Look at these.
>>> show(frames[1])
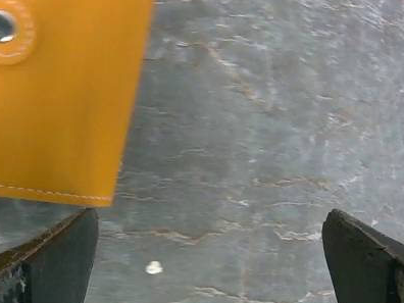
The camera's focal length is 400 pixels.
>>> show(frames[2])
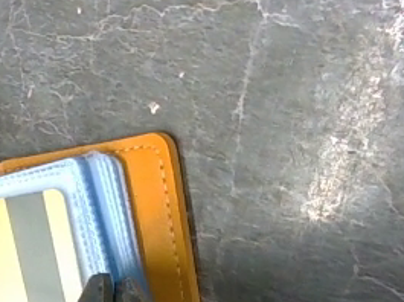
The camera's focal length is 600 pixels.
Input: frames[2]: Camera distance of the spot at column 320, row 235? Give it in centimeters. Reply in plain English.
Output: Depth: 12.5 cm.
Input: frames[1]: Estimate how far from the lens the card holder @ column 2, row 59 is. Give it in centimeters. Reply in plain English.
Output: 12.6 cm from the camera.
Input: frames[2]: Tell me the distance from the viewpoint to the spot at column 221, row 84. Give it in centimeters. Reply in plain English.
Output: Estimated at 13.4 cm.
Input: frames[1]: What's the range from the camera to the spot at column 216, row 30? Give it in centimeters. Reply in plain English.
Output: I'd say 19.0 cm.
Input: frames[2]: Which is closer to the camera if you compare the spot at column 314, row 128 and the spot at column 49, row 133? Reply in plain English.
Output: Should be the spot at column 314, row 128.
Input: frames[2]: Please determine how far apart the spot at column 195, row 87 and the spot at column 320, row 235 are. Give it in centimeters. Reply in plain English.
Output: About 4.3 cm, straight-line.
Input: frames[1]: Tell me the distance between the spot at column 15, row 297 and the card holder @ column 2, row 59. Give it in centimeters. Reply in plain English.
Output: Roughly 7.4 cm.
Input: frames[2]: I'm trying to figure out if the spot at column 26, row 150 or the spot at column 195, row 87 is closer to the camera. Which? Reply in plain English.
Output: The spot at column 195, row 87 is nearer the lens.
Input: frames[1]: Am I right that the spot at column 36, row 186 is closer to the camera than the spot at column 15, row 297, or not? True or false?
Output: False
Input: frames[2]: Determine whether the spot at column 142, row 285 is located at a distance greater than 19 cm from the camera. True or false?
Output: False
